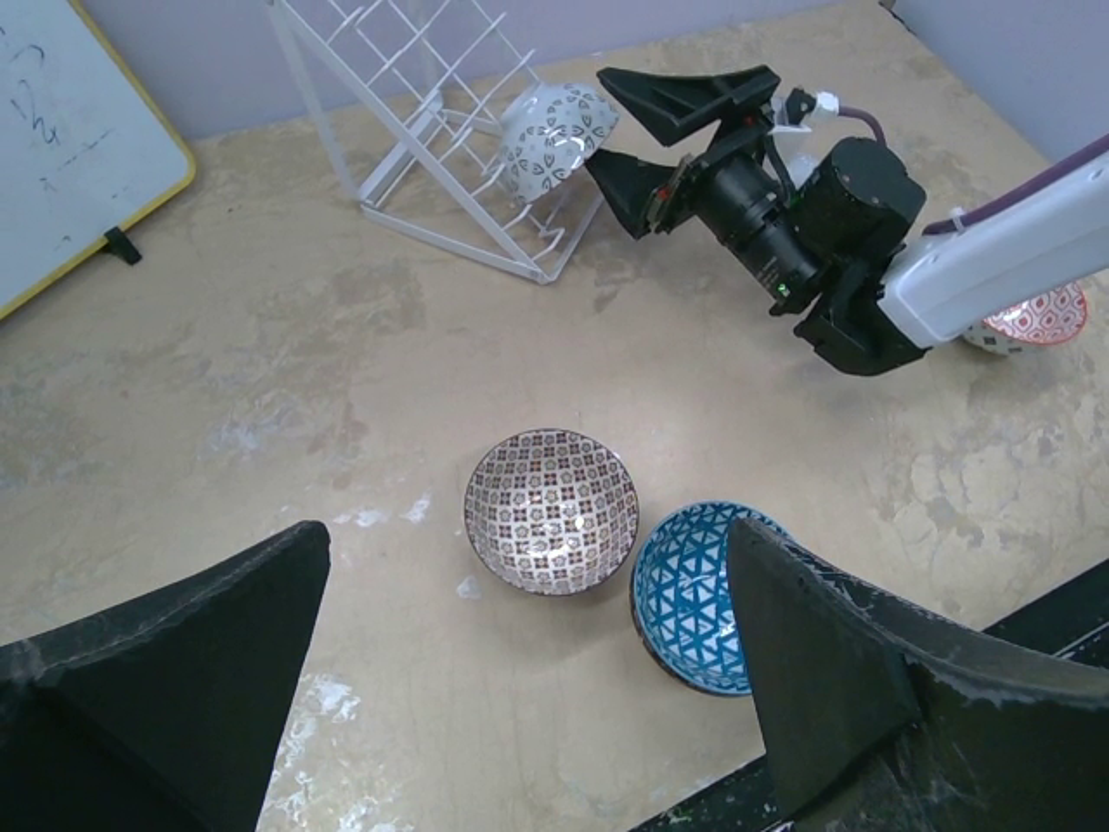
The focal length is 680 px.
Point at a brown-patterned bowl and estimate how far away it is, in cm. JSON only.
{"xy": [551, 503], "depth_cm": 49.7}
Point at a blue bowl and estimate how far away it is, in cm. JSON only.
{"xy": [683, 616], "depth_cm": 45.0}
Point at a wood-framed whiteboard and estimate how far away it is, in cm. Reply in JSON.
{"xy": [90, 155], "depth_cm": 54.8}
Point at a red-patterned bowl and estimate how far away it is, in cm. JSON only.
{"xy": [1049, 319], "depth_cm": 56.2}
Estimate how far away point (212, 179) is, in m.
0.64
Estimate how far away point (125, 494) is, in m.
0.48
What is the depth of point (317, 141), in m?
0.67
